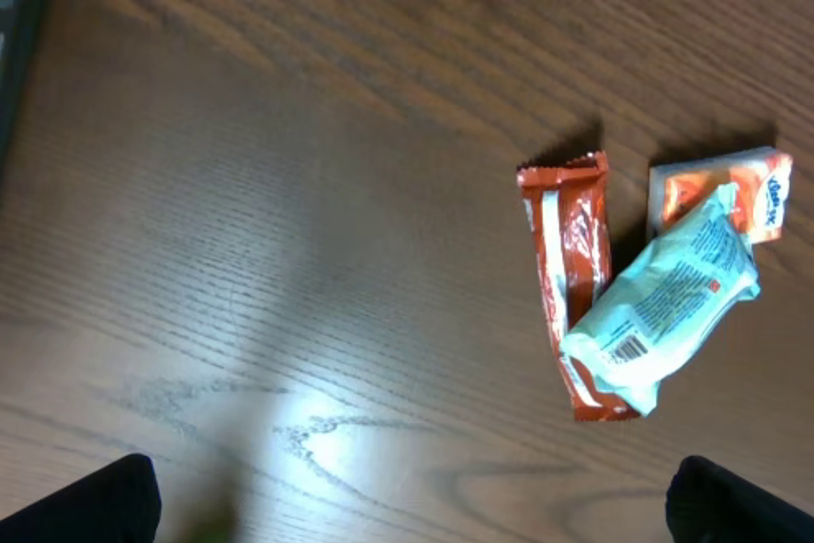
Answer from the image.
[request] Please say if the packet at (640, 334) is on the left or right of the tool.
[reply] Right
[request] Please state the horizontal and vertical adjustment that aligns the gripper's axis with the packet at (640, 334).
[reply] Right by 12.5 cm, down by 7.4 cm
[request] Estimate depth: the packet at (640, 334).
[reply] 29.0 cm
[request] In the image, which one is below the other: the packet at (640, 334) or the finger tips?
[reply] The finger tips
